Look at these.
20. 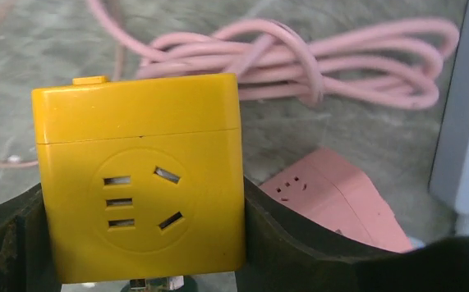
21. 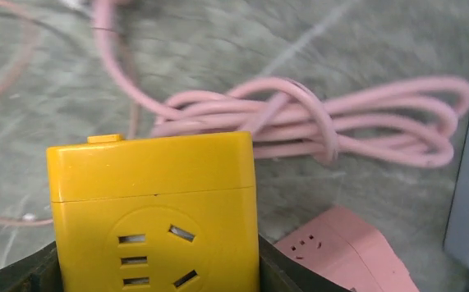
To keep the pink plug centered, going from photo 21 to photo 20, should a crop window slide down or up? Up
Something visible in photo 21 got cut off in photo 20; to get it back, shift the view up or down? Up
